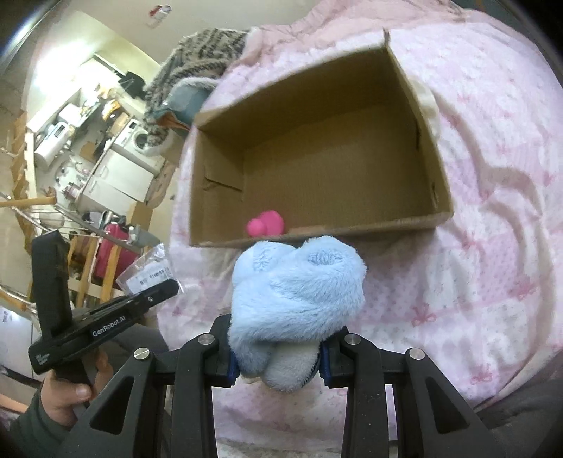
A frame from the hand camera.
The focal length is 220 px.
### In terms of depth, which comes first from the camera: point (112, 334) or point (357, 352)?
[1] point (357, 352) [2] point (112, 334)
1

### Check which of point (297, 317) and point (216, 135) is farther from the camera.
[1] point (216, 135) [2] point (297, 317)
1

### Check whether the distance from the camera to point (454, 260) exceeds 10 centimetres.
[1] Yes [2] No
1

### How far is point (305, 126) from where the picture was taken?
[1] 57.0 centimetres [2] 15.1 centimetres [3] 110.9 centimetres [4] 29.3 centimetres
4

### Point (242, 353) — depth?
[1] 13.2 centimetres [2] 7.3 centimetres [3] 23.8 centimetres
2

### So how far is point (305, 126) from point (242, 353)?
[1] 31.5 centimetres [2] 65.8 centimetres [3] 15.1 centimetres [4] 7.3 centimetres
1

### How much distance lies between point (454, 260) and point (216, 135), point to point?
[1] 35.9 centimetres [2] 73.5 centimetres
1

